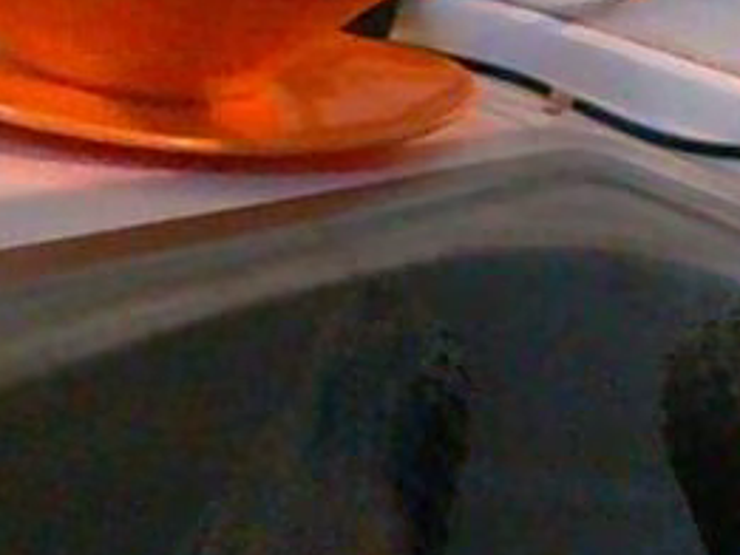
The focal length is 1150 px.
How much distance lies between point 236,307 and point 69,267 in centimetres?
4.0

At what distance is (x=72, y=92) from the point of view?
1.216ft

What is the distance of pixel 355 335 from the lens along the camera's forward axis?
93 mm

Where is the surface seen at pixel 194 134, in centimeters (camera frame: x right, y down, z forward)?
(-5.2, -4.3, 35.0)

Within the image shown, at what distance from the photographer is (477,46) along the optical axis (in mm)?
527

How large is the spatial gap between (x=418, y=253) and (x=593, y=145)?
0.488ft

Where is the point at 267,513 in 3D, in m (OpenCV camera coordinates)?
(-0.006, 0.014, 0.070)

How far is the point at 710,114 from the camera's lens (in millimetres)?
462

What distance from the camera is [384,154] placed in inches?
15.32

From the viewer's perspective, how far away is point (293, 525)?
69 millimetres

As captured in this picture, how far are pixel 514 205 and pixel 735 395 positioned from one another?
0.940 ft

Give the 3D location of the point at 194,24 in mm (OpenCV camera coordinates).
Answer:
(-52, -76, 345)

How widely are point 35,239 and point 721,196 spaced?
0.254 meters

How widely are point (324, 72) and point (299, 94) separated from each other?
1.9 centimetres

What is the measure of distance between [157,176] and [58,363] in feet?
0.337

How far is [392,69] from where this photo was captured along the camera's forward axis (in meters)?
0.409

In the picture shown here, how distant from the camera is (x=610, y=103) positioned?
48.6 centimetres

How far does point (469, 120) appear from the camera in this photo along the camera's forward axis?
44.0 cm
